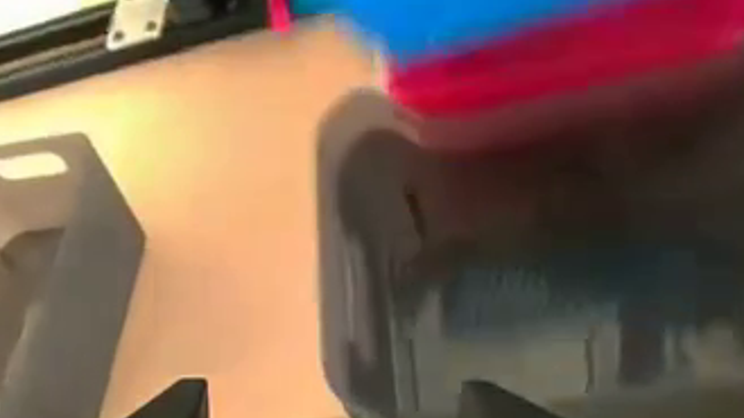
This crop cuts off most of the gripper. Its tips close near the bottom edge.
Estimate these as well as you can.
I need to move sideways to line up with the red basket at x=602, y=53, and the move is 4.6 inches to the right.
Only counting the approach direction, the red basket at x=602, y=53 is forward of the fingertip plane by 7.8 inches.
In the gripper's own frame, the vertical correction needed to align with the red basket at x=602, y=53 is 1.7 inches up.
